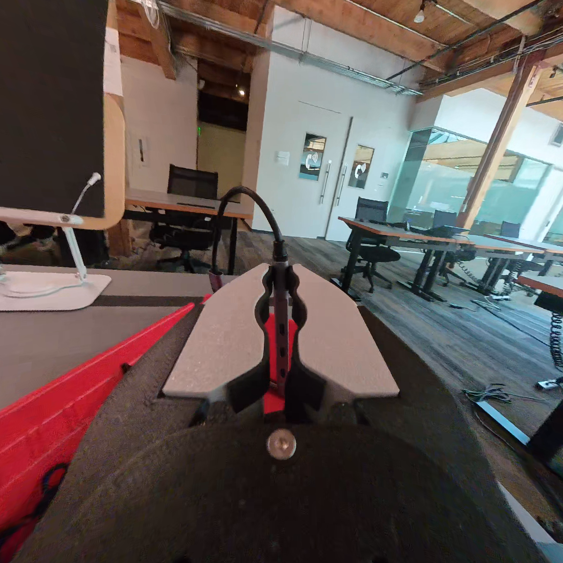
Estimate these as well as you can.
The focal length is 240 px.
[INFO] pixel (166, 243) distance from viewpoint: 1.84 meters
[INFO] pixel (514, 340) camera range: 2.18 meters
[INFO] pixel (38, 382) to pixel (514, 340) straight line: 3.13 meters
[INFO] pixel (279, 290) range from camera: 0.14 meters
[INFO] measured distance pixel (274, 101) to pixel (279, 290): 4.99 meters
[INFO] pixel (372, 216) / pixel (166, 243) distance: 2.36 meters
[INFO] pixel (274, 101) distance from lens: 4.05 meters
